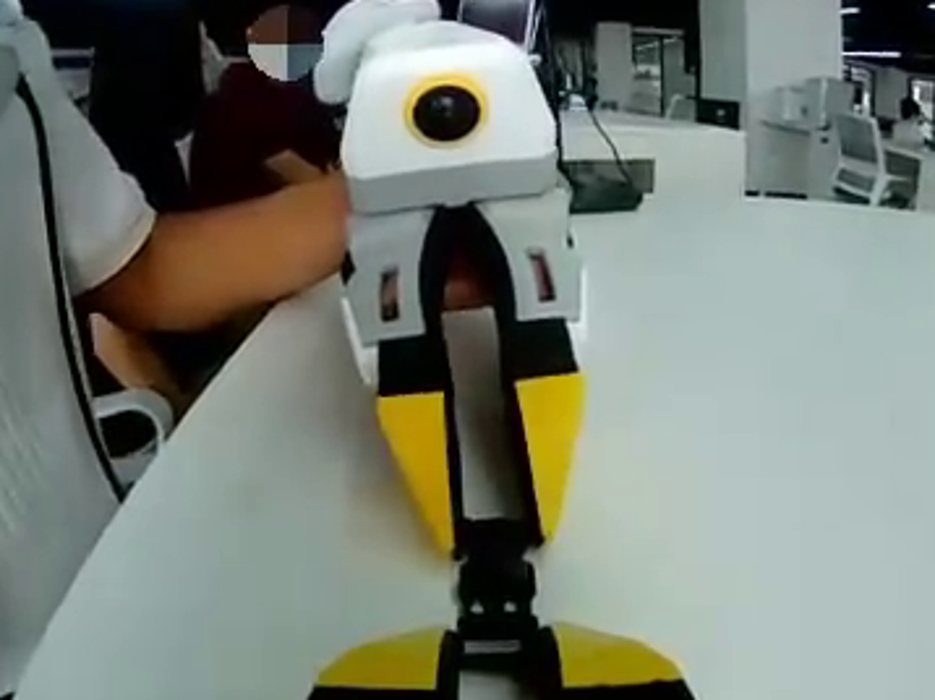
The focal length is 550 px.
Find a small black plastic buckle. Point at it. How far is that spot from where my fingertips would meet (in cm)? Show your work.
Where the fingertips would meet: at (549, 618), depth ≈ 12.8 cm
Small black plastic buckle: at (497, 625), depth ≈ 12.9 cm
Ahead = object depth − fingertip depth = 12.9 − 12.8 = 0.1 cm
Right of the fingertips ≈ -1.3 cm
Down from the fingertips ≈ 0.2 cm
Straight-line distance = √(ahead² + right² + down²) = √(0.1² + (-1.3)² + 0.2²) = 1.3 cm
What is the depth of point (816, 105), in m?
3.017
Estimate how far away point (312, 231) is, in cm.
34.6
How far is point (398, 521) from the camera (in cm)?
16.9
